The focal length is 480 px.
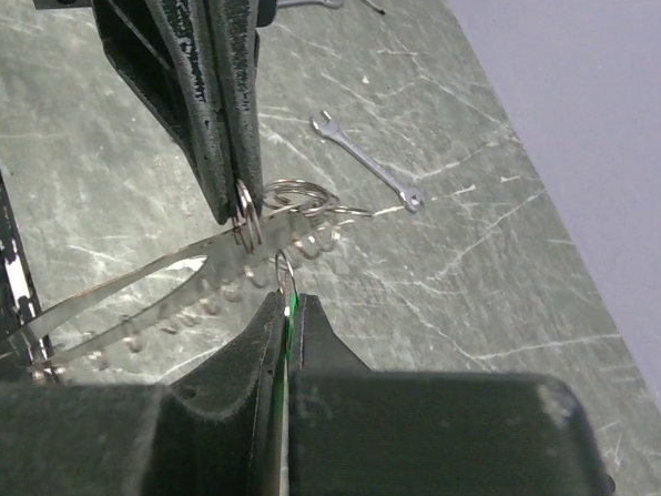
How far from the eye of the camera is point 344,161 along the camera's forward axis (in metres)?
0.566

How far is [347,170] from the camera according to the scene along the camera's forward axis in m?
0.563

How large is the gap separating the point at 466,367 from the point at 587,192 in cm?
36.0

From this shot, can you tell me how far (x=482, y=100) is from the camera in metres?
0.762

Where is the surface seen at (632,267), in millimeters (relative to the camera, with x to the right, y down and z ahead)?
(431, 28, 698)

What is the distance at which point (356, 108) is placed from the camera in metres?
0.609

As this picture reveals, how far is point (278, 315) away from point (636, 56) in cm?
71.3

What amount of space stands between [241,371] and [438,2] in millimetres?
858

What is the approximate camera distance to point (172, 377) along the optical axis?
0.386 metres

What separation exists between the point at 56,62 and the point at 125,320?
0.820 ft

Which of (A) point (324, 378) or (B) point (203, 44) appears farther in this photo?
(B) point (203, 44)

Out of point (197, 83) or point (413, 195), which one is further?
point (413, 195)

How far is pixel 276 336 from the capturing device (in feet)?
0.339

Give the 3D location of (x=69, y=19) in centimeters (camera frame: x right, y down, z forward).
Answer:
(-25.3, -22.1, 45.0)

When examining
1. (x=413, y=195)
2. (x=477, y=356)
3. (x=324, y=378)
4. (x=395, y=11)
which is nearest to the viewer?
(x=324, y=378)

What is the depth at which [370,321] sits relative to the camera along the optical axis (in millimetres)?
505

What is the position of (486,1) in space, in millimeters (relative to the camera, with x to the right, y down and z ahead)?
(250, -397, 776)

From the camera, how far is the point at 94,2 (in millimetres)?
142

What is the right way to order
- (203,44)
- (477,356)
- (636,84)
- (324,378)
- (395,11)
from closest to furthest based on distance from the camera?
(324,378), (203,44), (477,356), (636,84), (395,11)

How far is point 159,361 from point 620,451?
59.6 centimetres

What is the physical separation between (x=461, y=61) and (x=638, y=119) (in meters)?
0.267

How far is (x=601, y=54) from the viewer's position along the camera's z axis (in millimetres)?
666

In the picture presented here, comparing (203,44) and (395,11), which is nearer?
(203,44)
